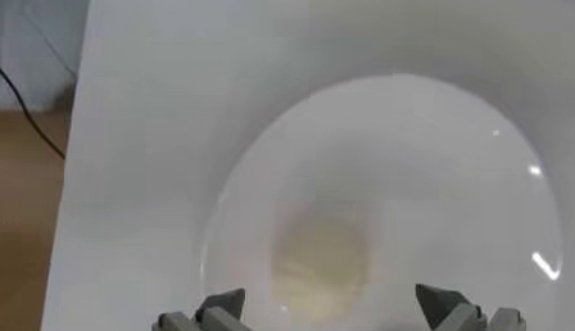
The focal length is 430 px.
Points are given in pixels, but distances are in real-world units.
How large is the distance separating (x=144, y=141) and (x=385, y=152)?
0.613 ft

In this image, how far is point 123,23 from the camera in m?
0.318

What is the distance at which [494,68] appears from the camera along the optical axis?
36.5 cm

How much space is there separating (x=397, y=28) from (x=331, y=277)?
0.691ft

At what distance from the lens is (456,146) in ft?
1.163

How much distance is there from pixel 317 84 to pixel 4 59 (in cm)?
70.4

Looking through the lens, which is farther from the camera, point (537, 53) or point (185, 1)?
point (537, 53)

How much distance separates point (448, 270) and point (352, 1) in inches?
9.40

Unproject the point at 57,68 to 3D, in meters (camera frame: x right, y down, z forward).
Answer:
(-0.435, -0.182, 0.849)

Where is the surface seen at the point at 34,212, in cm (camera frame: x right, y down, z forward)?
(-57.8, 10.9, 100.3)

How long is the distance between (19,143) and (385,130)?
37.06 inches

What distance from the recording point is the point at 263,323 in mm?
333

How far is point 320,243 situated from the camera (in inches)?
13.38

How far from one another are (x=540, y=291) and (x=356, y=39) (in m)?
0.286

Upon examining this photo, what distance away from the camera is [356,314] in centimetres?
34.6

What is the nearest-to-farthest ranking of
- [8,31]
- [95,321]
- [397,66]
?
[95,321]
[397,66]
[8,31]

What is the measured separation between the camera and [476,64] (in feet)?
1.190

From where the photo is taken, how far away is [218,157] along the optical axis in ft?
1.080

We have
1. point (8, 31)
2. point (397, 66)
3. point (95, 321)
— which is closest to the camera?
point (95, 321)

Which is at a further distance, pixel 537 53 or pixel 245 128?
pixel 537 53

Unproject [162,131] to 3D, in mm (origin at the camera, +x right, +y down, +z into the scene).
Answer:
(-91, -25, 323)

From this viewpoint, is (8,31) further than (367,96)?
Yes

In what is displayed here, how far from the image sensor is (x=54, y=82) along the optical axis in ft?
2.827
